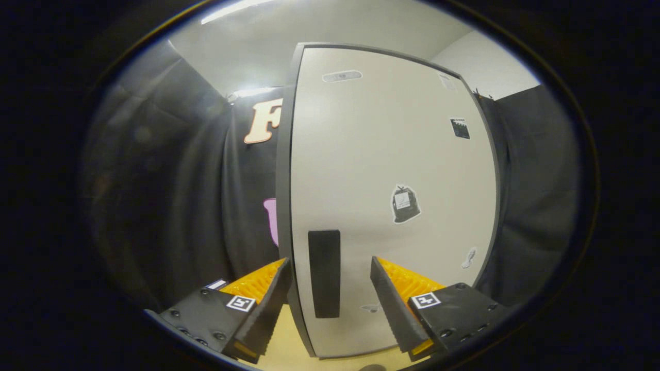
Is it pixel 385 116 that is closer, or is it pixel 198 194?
pixel 385 116

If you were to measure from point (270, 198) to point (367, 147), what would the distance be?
1.831 feet

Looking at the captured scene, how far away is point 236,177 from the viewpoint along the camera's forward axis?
0.654 meters

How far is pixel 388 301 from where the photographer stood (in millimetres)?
85

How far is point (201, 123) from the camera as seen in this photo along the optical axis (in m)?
0.525

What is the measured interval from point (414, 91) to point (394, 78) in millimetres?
37

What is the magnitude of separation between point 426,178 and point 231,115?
96.5cm

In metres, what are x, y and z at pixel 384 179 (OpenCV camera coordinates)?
(0.054, -0.016, 0.175)

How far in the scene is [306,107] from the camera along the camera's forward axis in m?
0.172

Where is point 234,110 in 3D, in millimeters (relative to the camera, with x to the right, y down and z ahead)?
(-546, -513, 703)

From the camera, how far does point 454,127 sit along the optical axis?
7.08 inches

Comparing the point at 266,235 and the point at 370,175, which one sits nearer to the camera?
the point at 370,175

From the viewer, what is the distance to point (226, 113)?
2.204 ft

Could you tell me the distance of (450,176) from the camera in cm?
17.9

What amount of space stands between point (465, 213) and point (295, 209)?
22.1cm

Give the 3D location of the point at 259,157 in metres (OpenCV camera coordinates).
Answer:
(-0.316, -0.168, 0.649)

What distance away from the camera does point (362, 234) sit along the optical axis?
17.4 cm

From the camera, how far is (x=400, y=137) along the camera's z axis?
17.6 cm

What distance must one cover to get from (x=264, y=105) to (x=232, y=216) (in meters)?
0.622

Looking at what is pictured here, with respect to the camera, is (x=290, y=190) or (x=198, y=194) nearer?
(x=290, y=190)

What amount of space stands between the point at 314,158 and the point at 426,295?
166mm
